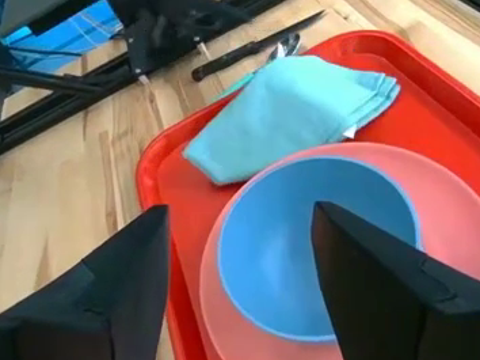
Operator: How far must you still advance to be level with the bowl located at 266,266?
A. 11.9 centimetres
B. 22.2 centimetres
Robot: B.
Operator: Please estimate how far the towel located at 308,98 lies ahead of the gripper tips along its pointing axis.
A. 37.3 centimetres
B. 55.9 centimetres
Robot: A.
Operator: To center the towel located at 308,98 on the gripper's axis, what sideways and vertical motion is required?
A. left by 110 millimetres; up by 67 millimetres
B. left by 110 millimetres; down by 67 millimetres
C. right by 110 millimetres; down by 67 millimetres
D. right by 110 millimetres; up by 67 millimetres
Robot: C.
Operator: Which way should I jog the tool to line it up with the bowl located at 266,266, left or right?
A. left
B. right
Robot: B.
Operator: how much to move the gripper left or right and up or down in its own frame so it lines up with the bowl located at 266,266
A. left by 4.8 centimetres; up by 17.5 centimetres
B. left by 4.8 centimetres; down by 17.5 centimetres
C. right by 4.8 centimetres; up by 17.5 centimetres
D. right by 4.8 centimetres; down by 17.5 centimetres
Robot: D.
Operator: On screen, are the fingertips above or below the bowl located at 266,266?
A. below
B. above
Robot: B.
